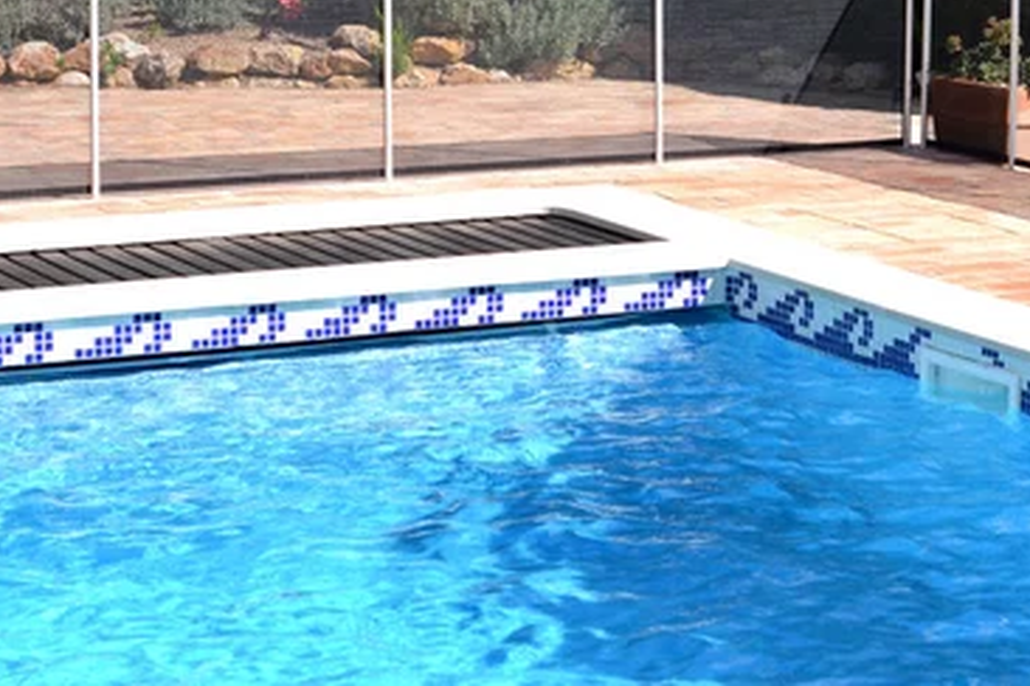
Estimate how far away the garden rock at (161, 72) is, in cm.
1253.9
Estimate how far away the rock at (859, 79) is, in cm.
1435.2
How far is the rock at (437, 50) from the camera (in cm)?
1326.6
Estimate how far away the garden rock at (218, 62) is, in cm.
1266.4
